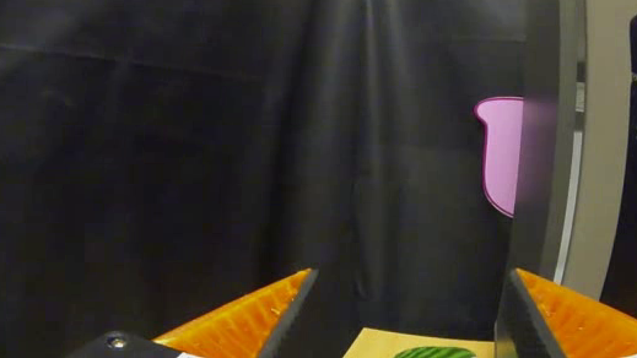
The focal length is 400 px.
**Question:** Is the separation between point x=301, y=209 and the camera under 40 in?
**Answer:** yes

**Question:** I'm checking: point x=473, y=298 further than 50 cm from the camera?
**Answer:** yes

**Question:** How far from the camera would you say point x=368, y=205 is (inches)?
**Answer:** around 37.3 in

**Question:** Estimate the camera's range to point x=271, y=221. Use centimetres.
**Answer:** around 69.0 cm

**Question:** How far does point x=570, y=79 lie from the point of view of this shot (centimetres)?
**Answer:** around 25.8 cm

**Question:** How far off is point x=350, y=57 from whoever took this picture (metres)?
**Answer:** around 0.851 m

